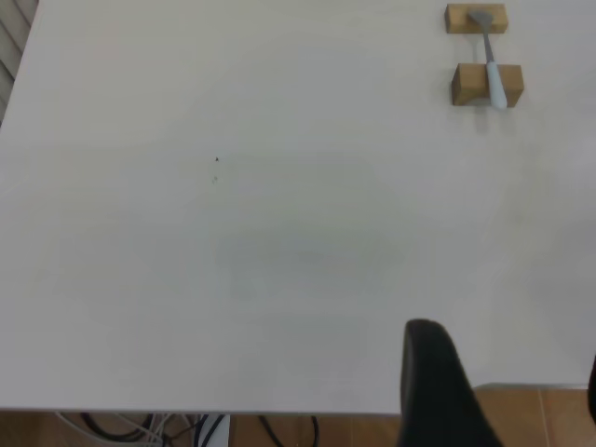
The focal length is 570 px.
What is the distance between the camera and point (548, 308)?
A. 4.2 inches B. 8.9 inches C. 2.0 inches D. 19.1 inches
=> D
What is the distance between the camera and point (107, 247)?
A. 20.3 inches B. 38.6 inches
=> A
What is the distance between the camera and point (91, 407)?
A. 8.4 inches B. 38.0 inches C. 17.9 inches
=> C
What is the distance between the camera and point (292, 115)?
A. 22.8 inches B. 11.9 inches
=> A
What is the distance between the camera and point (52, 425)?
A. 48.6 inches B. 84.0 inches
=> A
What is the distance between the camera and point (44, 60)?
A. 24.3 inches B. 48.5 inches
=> A
